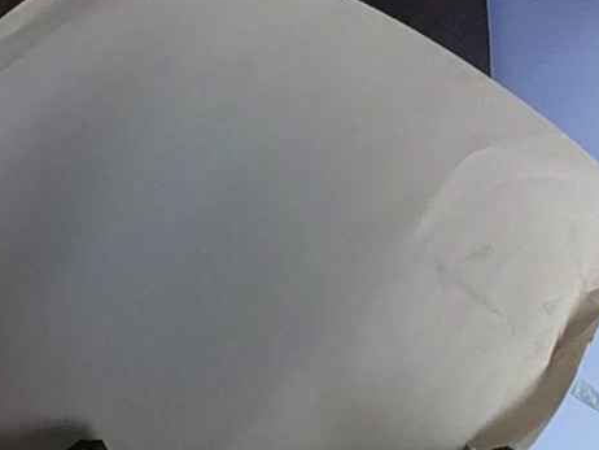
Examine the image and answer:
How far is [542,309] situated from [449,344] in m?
0.030

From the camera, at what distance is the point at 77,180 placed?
11.8cm

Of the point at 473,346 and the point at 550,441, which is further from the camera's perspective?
the point at 550,441

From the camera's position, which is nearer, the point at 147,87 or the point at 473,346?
the point at 473,346

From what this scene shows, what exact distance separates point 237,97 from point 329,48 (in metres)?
0.036

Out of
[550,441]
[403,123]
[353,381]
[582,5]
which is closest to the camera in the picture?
[353,381]

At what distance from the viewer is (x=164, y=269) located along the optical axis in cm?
11.0

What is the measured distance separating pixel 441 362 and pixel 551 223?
0.174ft

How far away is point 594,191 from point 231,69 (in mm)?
122

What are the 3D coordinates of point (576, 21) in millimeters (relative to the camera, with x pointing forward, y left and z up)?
(483, -385, 284)

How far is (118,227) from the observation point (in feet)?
0.371

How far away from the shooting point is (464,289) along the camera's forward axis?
0.354 feet

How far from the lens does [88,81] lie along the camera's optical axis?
13.4 cm

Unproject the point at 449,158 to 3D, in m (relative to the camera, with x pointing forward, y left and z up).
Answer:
(0.122, -0.043, 0.019)

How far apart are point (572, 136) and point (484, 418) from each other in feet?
2.499

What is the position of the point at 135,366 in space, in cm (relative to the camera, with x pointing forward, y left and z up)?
(9.9, 4.0, -3.5)

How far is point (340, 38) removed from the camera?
0.140 meters

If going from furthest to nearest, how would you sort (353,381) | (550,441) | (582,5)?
(550,441) → (582,5) → (353,381)

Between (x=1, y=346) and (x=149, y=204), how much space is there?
5.8 centimetres

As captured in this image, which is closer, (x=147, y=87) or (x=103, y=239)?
(x=103, y=239)

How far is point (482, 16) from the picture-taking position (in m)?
0.527

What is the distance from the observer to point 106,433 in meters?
0.091

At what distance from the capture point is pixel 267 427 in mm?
95
